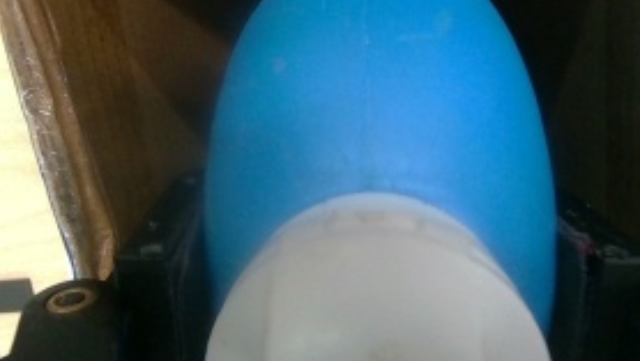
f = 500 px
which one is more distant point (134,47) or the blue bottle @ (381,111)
point (134,47)
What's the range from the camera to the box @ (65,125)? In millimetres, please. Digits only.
79
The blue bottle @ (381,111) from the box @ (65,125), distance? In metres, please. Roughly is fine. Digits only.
0.05
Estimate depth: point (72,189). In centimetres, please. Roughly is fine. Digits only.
8
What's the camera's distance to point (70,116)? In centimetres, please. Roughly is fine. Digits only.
8
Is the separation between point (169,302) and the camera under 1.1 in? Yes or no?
No
